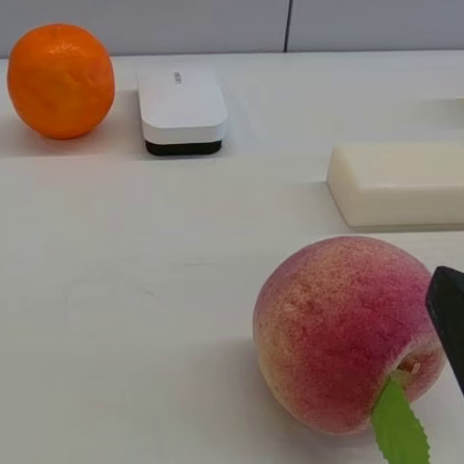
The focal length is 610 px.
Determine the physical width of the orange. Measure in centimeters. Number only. 7.4
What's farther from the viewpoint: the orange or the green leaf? orange
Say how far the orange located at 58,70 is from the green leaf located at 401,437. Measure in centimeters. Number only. 32.6
